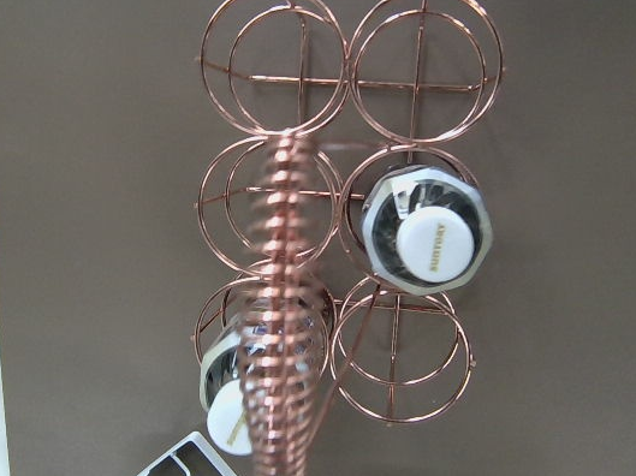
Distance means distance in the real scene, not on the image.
The spot at pixel (617, 441) and the spot at pixel (218, 462): distance? No need to be exact. Spell it out.
=> Thirty-three centimetres
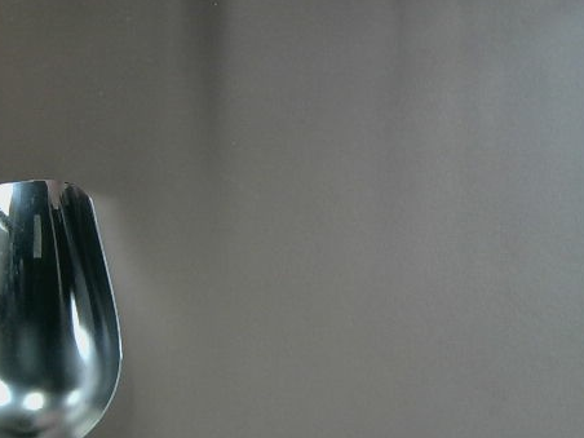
The spot at pixel (486, 376) and the spot at pixel (159, 221): distance? No need to be exact. Spell it out.
=> Twenty-two centimetres
